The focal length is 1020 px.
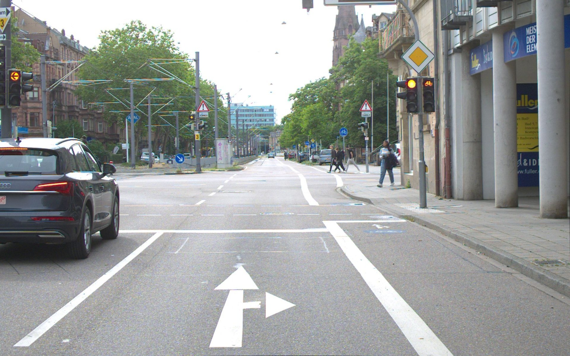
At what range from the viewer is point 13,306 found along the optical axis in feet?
32.6

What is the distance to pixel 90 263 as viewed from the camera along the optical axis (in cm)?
1332

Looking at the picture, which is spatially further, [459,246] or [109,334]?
[459,246]

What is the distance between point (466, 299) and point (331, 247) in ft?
16.9

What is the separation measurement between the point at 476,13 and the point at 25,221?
48.2 feet

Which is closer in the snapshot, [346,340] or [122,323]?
[346,340]

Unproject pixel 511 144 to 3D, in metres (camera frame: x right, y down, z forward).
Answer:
(5.00, -0.66, 22.31)

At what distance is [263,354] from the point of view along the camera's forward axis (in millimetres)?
7643

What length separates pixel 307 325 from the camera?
8777mm

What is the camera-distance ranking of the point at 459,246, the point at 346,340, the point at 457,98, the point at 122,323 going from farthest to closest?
the point at 457,98
the point at 459,246
the point at 122,323
the point at 346,340

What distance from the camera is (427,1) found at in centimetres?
3013

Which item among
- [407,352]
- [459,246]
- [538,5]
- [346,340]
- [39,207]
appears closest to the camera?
[407,352]

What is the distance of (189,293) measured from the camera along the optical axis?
1064cm

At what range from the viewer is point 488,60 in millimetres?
24874

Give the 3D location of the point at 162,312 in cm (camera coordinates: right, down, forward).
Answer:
(-113, 128, 954)

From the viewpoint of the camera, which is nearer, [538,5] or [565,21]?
[565,21]

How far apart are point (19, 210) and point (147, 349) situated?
18.7ft

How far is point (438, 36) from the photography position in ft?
94.0

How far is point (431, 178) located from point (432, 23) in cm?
459

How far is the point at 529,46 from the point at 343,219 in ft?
23.6

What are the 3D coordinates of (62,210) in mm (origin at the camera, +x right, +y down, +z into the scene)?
(-2827, 464, 13012)

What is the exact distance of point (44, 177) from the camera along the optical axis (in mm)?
13124

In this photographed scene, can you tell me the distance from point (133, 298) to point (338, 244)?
19.0 feet
